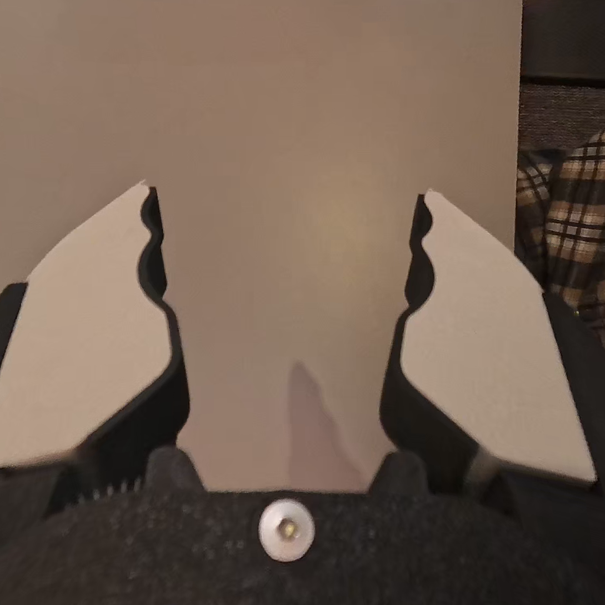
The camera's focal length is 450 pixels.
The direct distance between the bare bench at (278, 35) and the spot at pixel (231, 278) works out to 20.2 cm.
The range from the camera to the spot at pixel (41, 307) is 8.2 cm.
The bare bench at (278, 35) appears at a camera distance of 33.2 cm.
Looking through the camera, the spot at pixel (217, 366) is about 31.0 cm away.
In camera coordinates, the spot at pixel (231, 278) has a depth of 31.5 cm.
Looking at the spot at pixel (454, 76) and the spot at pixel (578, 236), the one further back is the spot at pixel (578, 236).
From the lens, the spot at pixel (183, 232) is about 32.7 cm away.
